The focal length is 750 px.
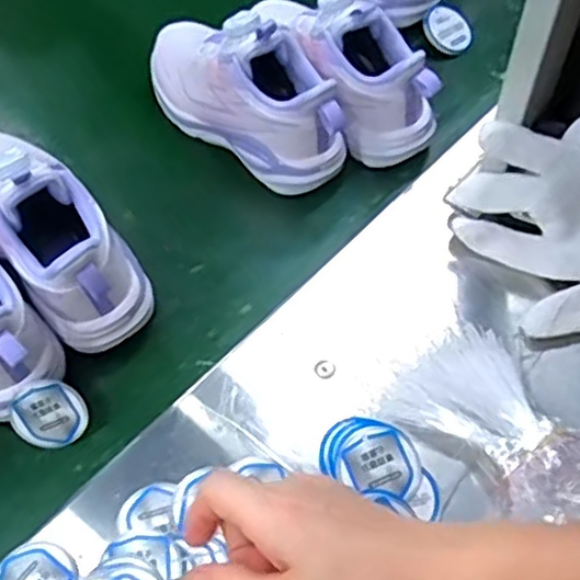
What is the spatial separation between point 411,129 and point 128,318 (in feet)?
0.870

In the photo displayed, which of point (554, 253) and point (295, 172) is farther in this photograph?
point (295, 172)

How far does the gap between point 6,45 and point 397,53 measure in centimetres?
38.2

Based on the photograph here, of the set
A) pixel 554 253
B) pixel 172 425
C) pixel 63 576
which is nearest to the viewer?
pixel 63 576

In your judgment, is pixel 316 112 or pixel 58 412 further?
pixel 316 112

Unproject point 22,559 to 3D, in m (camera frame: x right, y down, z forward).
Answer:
(-0.154, 0.155, 0.421)

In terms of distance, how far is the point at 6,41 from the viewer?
73.3cm

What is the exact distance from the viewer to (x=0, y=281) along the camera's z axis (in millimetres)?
477

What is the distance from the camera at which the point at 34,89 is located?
691 millimetres

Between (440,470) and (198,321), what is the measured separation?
0.201 m

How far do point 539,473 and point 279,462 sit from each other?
152 mm

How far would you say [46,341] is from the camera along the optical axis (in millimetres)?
499

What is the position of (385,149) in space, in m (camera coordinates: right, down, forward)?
(0.076, -0.111, 0.604)

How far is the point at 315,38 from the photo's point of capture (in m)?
0.586

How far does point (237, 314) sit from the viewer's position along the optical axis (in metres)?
0.543

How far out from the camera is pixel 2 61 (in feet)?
2.361

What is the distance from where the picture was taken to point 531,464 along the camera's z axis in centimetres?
42.5

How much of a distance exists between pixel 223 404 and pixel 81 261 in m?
0.124

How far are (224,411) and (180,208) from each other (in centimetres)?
19.9

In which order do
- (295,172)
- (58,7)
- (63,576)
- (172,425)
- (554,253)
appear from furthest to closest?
(58,7), (295,172), (554,253), (172,425), (63,576)

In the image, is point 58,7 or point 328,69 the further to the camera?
point 58,7

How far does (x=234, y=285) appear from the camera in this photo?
1.836ft

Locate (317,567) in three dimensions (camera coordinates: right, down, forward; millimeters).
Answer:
(11, 115, 305)
